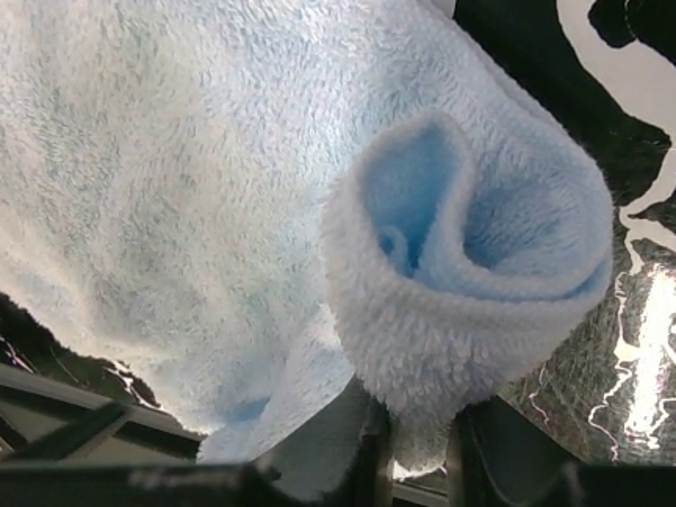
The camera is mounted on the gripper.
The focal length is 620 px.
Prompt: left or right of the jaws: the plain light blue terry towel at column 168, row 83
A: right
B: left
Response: B

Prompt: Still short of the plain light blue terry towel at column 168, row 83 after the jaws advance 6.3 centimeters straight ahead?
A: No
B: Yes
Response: A

